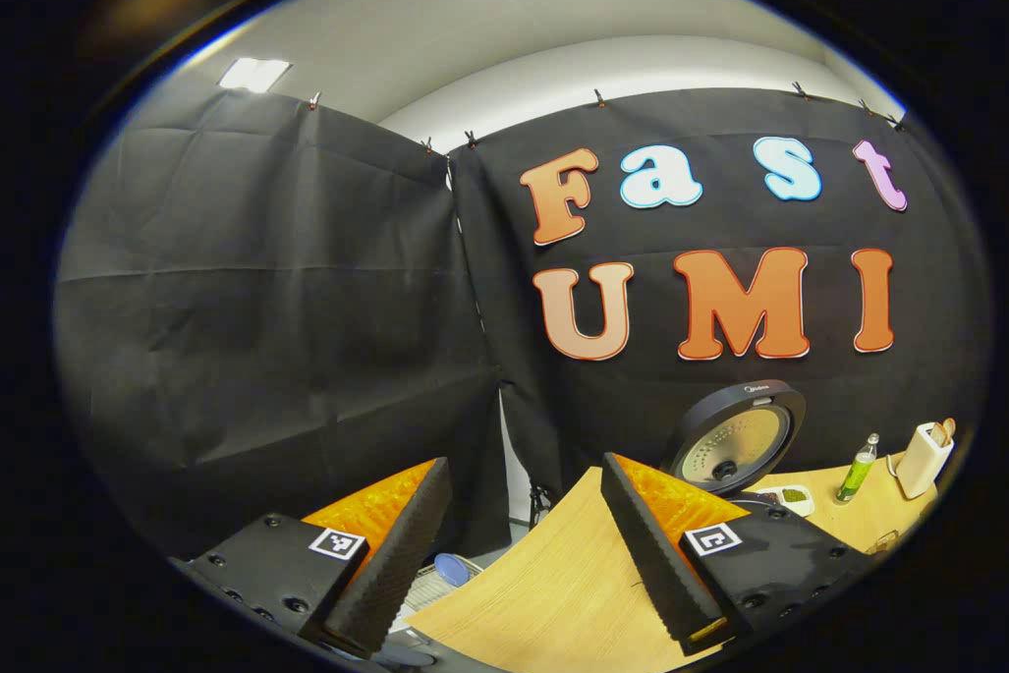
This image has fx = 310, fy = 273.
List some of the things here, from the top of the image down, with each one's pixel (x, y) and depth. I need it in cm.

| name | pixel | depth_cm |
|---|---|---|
| light blue letter | [659, 174] | 72.8 |
| orange letter | [560, 182] | 90.8 |
| orange letter | [555, 286] | 98.0 |
| orange letter | [715, 293] | 68.7 |

